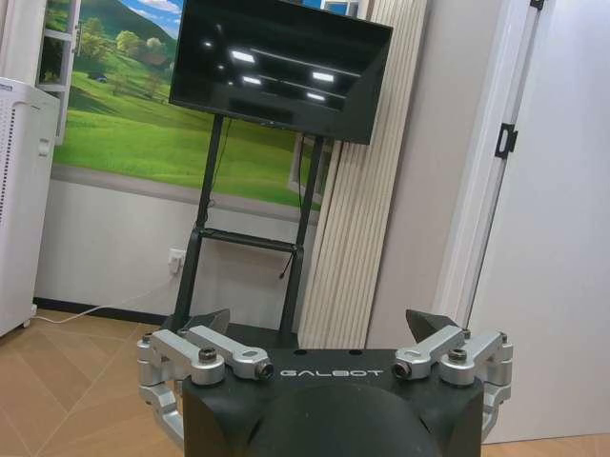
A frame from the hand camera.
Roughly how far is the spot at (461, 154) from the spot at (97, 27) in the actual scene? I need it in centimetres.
183.0

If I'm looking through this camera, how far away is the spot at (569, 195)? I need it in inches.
57.5

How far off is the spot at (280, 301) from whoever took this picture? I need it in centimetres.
213.7

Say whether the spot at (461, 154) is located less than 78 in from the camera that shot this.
Yes

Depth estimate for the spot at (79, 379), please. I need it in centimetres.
143.0

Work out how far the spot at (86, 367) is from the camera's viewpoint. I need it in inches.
59.5

